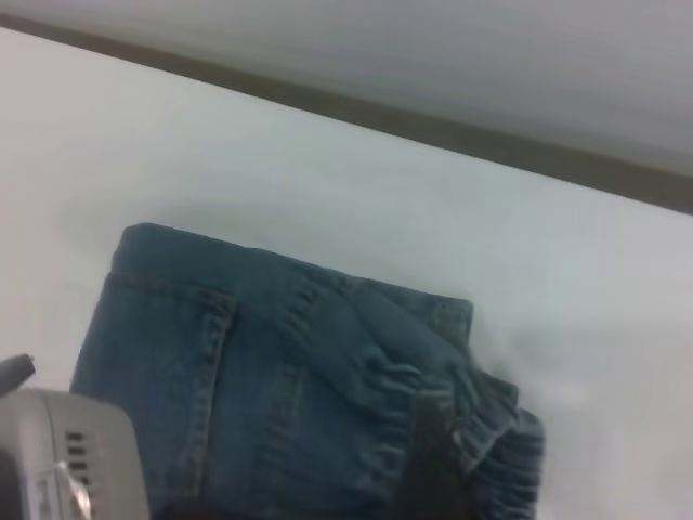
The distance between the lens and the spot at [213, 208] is 48.0 centimetres.
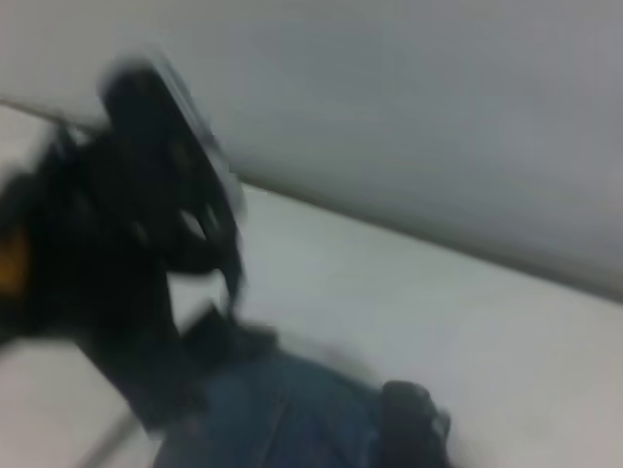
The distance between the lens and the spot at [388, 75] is 65.8 centimetres.
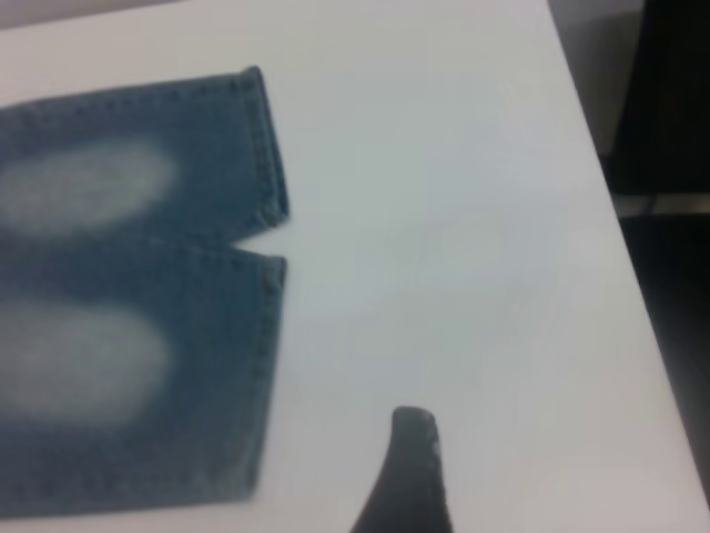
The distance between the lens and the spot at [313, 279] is 55.0 centimetres.
